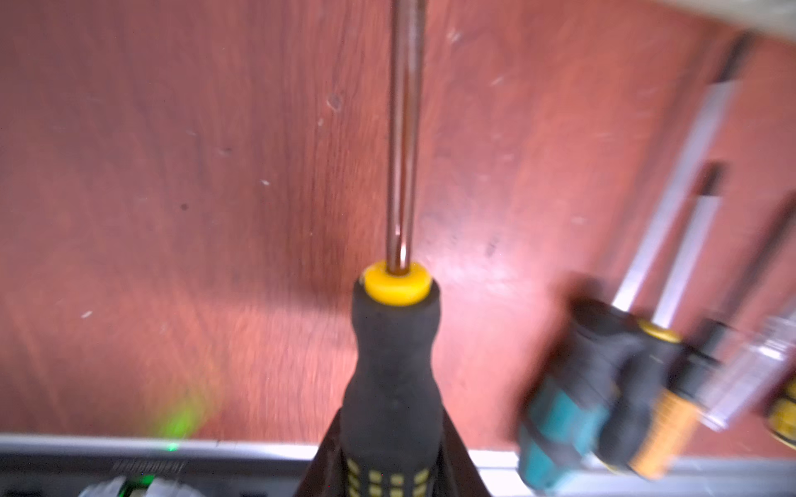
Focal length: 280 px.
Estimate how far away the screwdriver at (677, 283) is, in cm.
13.3
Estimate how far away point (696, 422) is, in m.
0.188
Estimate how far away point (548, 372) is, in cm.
14.8
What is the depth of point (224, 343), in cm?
13.0
